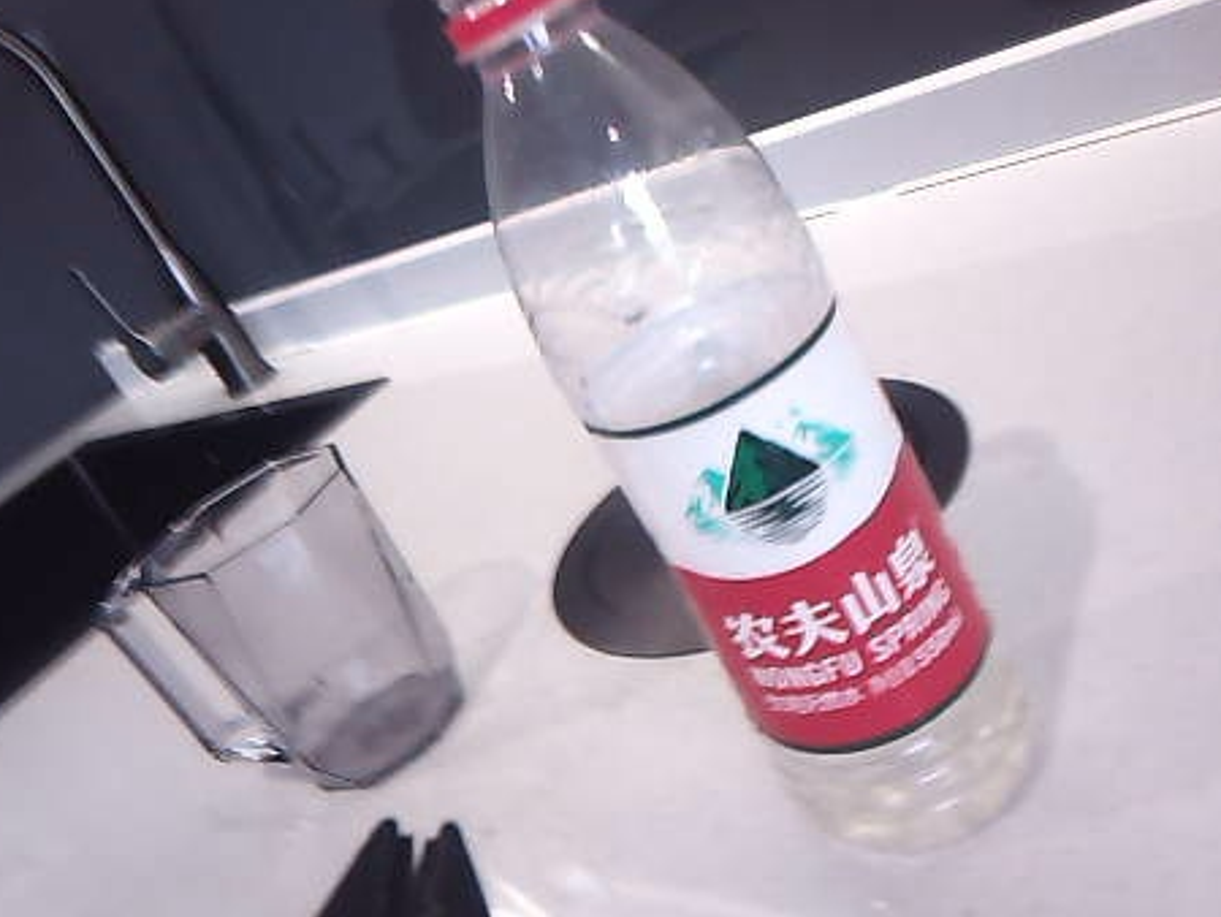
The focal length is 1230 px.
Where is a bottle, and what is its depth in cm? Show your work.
Pixel: (676, 302)
Opposite edges: (597, 439), (842, 322)
Apparent span = sqrt((842 - 597)^2 + (439 - 322)^2) = 272 px
Real span ≈ 5.7 cm
Depth = focal length * real span / apparent span = 1230 * 5.7 / 272 = 25.8 cm
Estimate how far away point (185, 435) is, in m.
1.051
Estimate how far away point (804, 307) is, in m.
0.250
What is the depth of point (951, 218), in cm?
62.8
